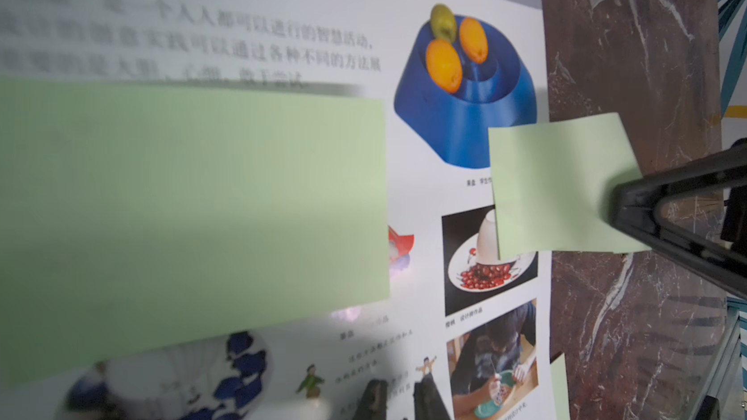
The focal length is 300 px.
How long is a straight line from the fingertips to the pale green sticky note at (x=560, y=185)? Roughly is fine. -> 0.10 m.
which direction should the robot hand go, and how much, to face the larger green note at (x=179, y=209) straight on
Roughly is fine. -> 0.05 m left and 0.06 m up.
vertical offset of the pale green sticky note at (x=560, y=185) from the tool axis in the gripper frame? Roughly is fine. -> 0.04 m up.
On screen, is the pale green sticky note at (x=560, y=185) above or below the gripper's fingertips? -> Above.
